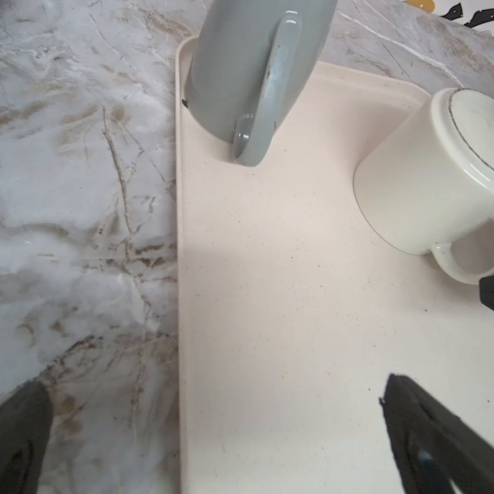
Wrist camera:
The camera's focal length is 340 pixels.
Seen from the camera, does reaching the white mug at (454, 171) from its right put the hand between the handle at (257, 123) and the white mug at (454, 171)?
no

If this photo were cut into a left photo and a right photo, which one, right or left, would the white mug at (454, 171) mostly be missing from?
left

